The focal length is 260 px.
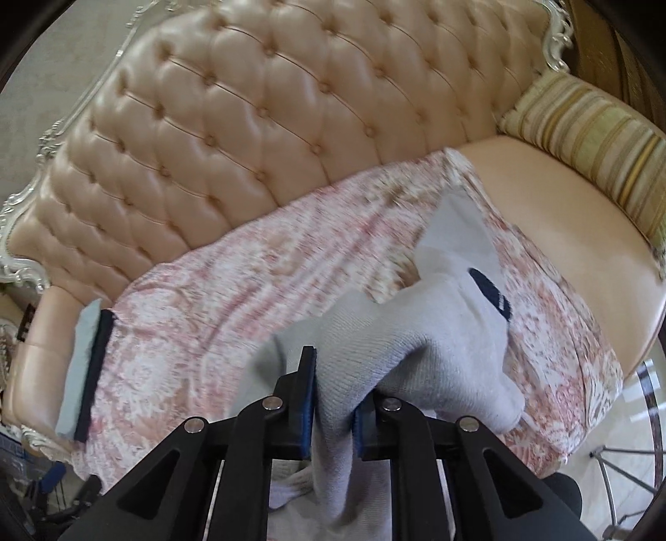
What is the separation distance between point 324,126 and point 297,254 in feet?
1.026

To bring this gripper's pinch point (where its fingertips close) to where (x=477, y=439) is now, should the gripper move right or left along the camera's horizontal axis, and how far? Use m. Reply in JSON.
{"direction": "right", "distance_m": 0.043}

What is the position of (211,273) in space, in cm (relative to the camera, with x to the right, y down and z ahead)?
(-24.0, -2.5, 49.2)

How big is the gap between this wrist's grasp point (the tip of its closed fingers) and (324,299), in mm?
193

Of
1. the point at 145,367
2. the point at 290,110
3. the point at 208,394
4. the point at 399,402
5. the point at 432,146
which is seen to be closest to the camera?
the point at 399,402

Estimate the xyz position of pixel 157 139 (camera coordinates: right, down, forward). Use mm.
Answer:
(-377, -323, 405)

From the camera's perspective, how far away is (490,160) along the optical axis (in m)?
0.430

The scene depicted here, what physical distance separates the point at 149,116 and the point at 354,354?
629mm

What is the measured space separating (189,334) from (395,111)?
637 mm

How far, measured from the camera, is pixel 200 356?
0.354m

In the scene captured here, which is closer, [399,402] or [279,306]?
[399,402]

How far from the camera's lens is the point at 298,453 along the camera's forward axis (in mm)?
65

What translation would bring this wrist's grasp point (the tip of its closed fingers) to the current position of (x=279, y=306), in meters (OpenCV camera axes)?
(-0.068, -0.009, 0.215)

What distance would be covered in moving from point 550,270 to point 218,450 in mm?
396

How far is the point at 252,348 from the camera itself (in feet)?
1.042

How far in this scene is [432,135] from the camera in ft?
1.742

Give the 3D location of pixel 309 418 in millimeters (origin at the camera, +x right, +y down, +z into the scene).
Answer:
(-6, 43, 75)

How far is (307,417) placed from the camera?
75mm

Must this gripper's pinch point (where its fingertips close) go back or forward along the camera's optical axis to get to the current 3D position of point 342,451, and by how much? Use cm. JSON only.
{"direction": "back", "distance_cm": 3.9}

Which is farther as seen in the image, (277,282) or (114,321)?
(114,321)

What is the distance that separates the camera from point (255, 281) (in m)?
0.396

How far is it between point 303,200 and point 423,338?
1.610 feet

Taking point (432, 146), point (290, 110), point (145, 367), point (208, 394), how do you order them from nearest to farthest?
1. point (208, 394)
2. point (145, 367)
3. point (290, 110)
4. point (432, 146)

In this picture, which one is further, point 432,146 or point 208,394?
point 432,146

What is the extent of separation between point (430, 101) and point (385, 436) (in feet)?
2.197

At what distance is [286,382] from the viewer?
0.304 feet

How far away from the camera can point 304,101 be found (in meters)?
0.434
